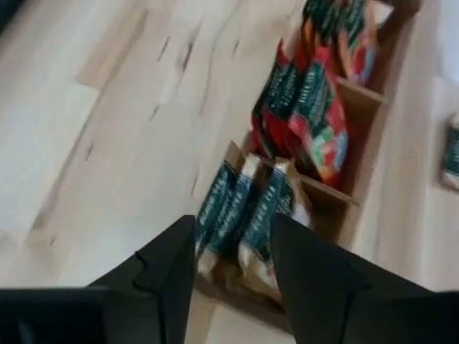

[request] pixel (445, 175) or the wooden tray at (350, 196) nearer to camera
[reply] wooden tray at (350, 196)
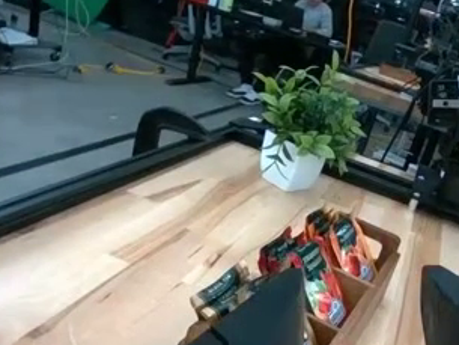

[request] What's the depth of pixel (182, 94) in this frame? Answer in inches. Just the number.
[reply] 159.9
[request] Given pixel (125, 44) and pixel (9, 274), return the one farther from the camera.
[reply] pixel (125, 44)
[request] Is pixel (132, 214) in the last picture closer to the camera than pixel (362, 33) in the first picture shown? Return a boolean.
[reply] False
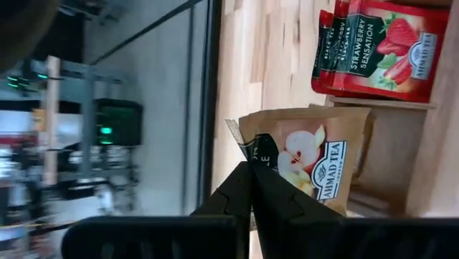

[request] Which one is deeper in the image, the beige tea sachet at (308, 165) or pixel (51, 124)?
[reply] pixel (51, 124)
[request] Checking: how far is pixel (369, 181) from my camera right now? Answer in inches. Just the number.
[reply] 8.2
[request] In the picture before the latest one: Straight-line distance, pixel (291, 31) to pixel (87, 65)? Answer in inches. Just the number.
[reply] 62.7
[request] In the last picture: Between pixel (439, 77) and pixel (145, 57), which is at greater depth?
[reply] pixel (145, 57)
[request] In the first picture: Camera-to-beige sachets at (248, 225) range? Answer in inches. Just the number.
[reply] 6.0
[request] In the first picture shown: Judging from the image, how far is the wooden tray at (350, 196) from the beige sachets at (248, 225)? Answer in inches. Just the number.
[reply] 2.9
